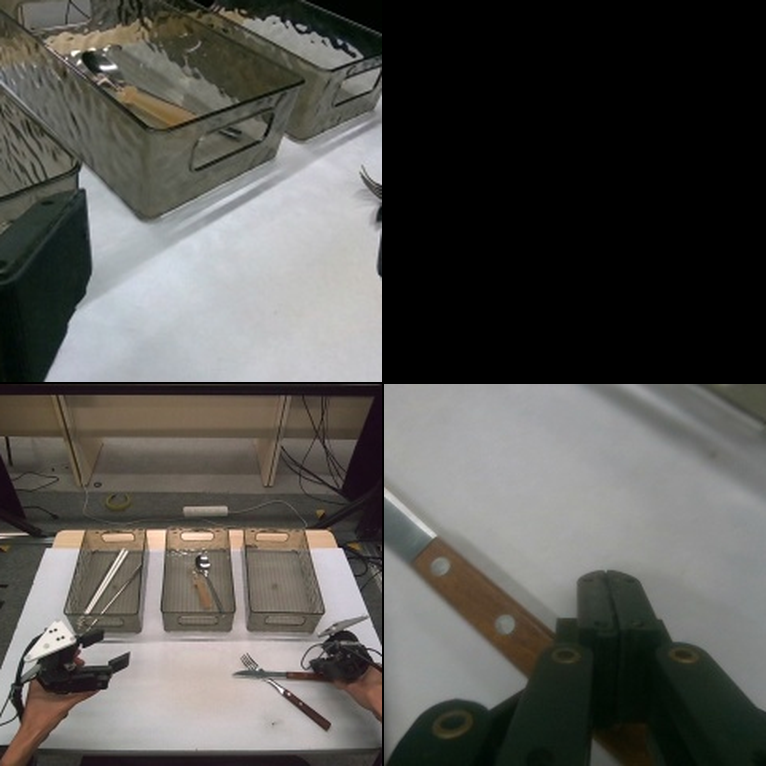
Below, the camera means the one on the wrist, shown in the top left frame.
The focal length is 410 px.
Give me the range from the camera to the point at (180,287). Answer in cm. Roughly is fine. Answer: 25 centimeters
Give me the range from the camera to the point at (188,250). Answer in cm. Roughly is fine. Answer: 27 centimeters
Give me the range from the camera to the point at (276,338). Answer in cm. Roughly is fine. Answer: 23 centimeters
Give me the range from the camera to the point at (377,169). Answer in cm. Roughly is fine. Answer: 37 centimeters
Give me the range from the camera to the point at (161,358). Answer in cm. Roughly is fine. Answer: 21 centimeters
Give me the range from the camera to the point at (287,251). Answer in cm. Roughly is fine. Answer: 28 centimeters
